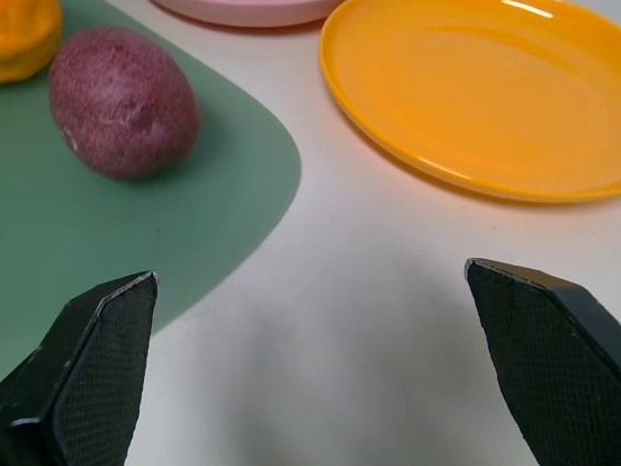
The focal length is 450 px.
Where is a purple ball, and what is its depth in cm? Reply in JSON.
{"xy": [123, 99], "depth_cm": 16.5}
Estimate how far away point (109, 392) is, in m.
0.072
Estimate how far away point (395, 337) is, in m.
0.169
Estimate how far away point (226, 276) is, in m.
0.181
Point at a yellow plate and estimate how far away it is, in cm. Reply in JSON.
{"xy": [476, 92], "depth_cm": 26.0}
